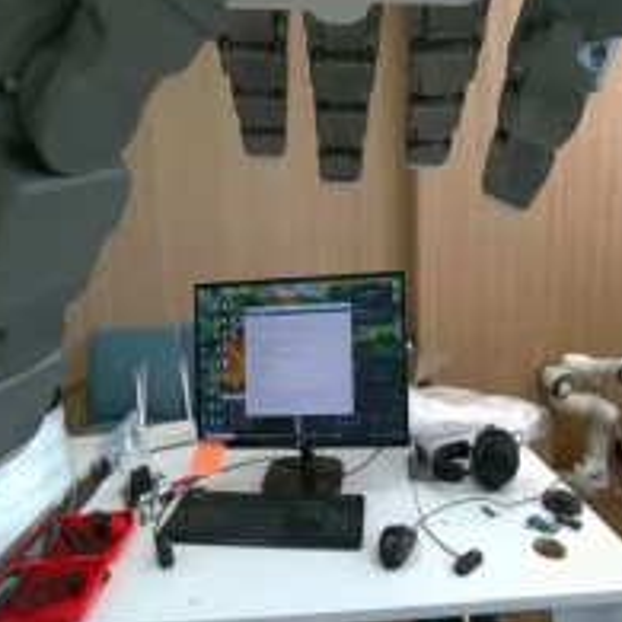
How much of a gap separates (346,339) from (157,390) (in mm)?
1757

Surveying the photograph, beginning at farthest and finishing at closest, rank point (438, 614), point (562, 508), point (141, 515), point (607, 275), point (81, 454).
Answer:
point (607, 275), point (81, 454), point (141, 515), point (562, 508), point (438, 614)

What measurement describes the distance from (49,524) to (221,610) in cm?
47.7

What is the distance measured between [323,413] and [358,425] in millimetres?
89

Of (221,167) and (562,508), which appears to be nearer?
(562,508)

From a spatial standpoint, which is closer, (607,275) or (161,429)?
(161,429)

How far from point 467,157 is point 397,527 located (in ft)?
6.905

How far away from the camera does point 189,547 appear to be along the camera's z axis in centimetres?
91.3

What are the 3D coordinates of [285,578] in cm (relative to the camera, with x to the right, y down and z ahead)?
(-4.8, 37.9, 81.2)

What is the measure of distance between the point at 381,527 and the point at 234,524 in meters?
0.318

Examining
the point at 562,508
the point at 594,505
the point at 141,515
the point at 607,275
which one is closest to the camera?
the point at 562,508

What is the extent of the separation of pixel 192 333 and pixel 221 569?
6.014 feet

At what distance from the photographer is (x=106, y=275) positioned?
8.969 feet

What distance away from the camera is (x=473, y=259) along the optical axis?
2.576m

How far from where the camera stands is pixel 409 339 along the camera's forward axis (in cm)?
263.7

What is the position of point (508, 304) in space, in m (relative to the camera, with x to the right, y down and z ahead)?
(1.191, -0.029, 2.601)

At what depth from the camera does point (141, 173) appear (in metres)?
2.701

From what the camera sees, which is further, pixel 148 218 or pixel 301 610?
pixel 148 218

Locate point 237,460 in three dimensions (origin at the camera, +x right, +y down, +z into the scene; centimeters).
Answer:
(-20.7, 32.0, 123.6)

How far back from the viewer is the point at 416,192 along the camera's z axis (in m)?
2.590

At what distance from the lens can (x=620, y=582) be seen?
74.2 cm

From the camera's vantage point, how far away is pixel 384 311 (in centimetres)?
106.4

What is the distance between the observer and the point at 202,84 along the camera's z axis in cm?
266.9
